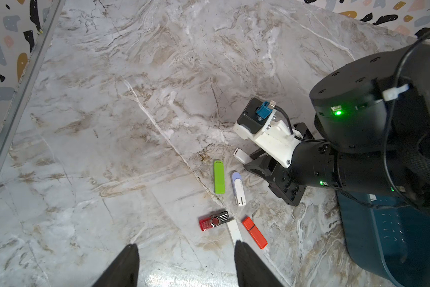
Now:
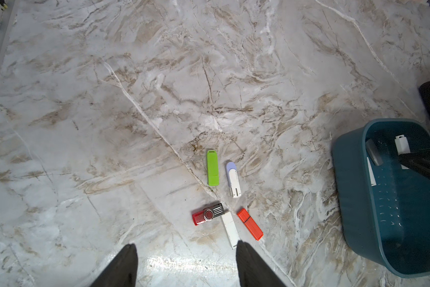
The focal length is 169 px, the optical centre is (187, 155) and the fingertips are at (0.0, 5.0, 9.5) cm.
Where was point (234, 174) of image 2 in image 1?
[239, 183]
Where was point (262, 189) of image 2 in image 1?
[266, 199]
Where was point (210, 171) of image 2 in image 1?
[217, 180]
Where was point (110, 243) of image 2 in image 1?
[121, 244]
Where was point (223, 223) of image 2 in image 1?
[229, 230]
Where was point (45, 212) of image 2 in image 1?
[63, 212]
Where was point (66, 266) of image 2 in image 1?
[79, 265]
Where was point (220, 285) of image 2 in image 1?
out of view
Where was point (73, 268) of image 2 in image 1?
[84, 268]
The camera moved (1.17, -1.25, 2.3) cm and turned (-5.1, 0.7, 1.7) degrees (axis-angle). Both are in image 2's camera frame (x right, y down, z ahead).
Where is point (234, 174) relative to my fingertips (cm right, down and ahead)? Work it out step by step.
In image 1: (239, 183)
Lens distortion: small
Corrected for the turn = (239, 183) rotated by (5.1, -0.7, -1.7) degrees = (237, 166)
Shift in y = 166 - 174 = -8 px, too small to triangulate
Depth by eye: about 29.6 cm
Right of the camera: about 8.3 cm
Down from the camera: about 3.0 cm
Offset = (right, down, depth) - fingertips = (8.3, 3.0, 29.6) - (0.0, 5.0, 9.5) = (8.3, -2.0, 20.1) cm
Would the fingertips close on that exact spot? no
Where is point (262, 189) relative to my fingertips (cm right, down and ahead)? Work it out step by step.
In image 1: (266, 199)
Lens distortion: small
Corrected for the turn = (266, 199) rotated by (5.1, -0.7, -1.7) degrees = (263, 181)
Shift in y = 181 - 189 = -8 px, too small to triangulate
Depth by eye: about 31.1 cm
Right of the camera: about 13.9 cm
Down from the camera: about 5.8 cm
Offset = (right, down, depth) - fingertips = (13.9, 5.8, 31.1) - (0.0, 5.0, 9.5) = (13.9, 0.8, 21.6) cm
Would the fingertips close on that exact spot? no
